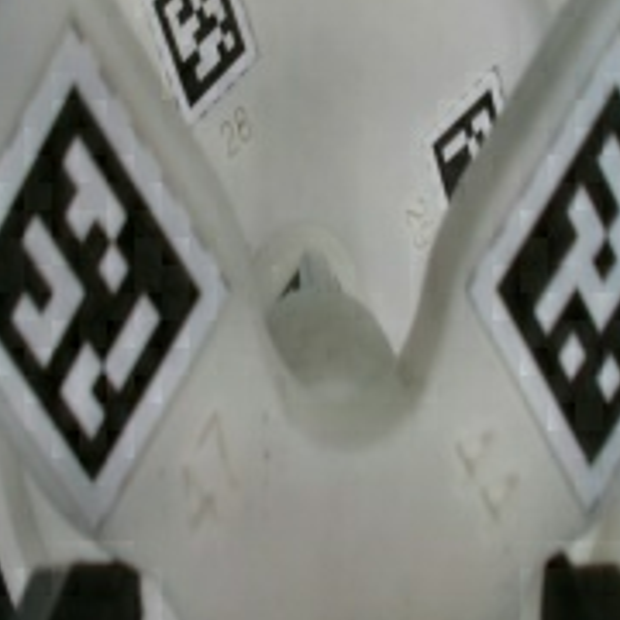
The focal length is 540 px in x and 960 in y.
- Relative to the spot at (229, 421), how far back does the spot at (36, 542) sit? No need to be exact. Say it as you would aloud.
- One hundred sixteen millimetres.
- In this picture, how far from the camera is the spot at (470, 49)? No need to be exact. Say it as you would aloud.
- One hundred seventy millimetres.
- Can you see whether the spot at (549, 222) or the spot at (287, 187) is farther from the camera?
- The spot at (287, 187).
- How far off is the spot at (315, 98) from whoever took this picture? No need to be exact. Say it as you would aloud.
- One hundred sixty-nine millimetres.
